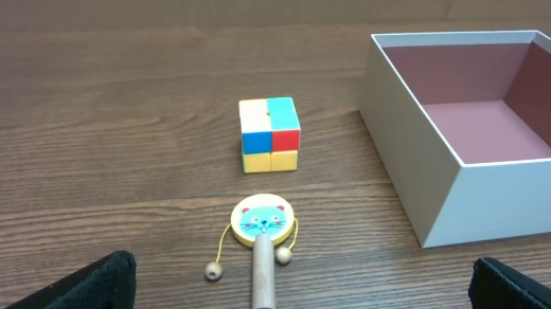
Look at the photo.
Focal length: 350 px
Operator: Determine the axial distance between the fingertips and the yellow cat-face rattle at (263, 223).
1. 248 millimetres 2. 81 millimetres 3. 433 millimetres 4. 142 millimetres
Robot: 4.
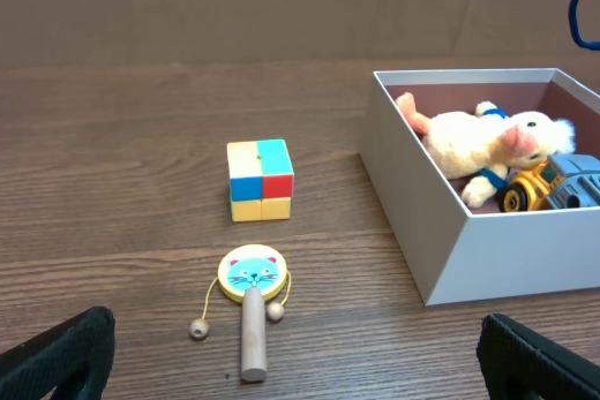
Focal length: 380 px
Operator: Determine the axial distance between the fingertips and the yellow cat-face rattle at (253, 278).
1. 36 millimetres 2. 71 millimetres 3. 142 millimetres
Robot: 3.
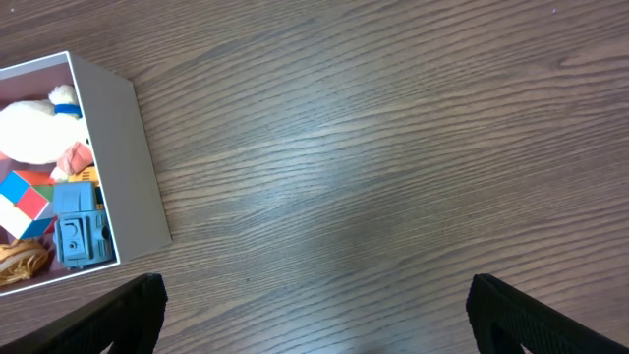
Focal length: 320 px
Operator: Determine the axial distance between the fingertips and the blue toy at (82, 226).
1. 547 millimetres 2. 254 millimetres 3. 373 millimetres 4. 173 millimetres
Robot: 4.
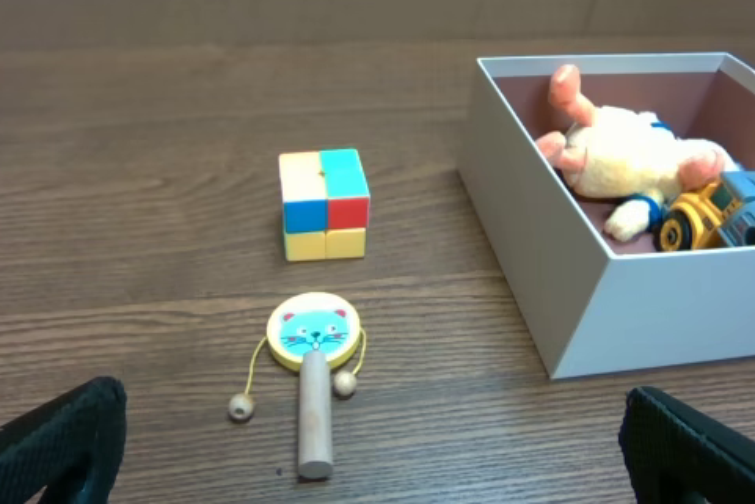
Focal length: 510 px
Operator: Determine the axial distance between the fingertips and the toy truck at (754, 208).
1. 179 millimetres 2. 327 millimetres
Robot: 1.
